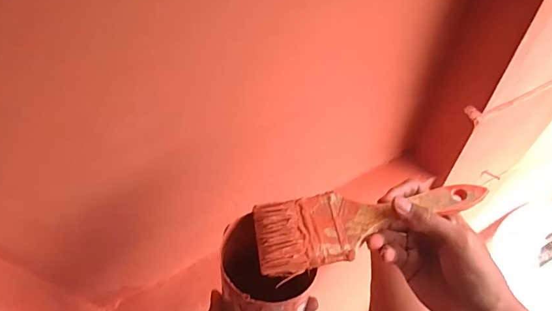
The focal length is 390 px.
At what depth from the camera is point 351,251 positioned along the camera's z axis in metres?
0.324

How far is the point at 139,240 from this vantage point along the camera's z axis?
604mm

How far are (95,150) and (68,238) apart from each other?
0.380 feet

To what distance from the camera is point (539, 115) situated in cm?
70.6

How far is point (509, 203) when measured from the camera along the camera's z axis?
2125 millimetres

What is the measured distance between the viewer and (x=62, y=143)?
48.5cm

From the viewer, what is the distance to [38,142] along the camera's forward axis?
18.08 inches

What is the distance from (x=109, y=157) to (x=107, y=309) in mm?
276

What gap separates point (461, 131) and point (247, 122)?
346 millimetres

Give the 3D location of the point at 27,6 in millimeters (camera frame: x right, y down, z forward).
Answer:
(-270, -162, 425)

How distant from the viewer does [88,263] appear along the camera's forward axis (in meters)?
0.556

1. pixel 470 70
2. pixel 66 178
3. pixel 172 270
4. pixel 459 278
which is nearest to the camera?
pixel 459 278

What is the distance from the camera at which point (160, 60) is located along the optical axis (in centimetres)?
55.6

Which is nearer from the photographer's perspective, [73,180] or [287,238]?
[287,238]

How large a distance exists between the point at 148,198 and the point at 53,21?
0.266 meters

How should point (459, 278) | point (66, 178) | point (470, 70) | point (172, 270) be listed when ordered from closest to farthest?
point (459, 278) < point (66, 178) < point (470, 70) < point (172, 270)

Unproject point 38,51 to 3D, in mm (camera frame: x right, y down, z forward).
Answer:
(-270, -118, 445)

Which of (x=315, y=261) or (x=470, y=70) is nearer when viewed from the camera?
(x=315, y=261)

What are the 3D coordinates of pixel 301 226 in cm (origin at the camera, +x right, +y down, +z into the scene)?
(2.2, 6.0, 33.8)

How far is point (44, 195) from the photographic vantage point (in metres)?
0.472

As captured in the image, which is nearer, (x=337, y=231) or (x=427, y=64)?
(x=337, y=231)

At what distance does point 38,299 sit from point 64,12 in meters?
0.353

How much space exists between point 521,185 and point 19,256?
7.477 feet
